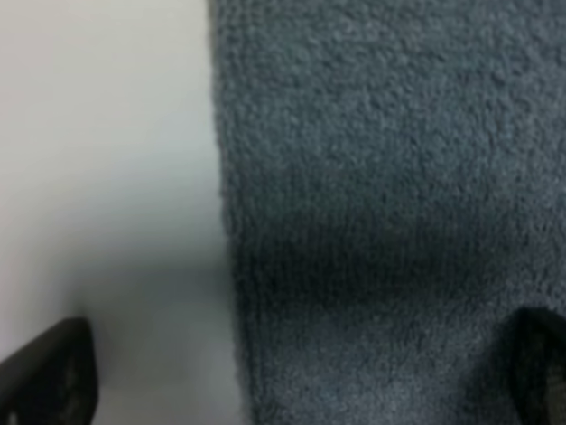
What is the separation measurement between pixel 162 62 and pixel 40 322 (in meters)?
0.059

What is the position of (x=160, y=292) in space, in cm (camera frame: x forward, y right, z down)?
(11.3, -2.5, 1.6)

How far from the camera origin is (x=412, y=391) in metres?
0.119

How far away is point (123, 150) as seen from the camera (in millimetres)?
101

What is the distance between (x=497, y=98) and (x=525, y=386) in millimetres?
56

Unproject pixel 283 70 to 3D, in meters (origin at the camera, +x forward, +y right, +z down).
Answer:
(0.092, 0.000, -0.024)

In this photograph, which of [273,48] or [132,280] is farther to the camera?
[132,280]

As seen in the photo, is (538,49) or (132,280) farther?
(132,280)

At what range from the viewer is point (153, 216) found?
0.350ft

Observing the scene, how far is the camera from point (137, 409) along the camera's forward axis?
125 mm

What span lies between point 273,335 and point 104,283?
0.117ft

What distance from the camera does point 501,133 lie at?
9.7cm

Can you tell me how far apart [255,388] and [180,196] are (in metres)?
0.045

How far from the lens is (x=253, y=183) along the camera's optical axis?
99 mm

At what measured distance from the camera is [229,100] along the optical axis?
9.4 centimetres

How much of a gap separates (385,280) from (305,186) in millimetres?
25

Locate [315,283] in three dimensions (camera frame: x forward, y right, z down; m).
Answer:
(0.107, 0.006, 0.014)

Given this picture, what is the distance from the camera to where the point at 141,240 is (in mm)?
108

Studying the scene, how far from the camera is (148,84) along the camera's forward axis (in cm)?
9.6

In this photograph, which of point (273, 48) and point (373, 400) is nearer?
point (273, 48)
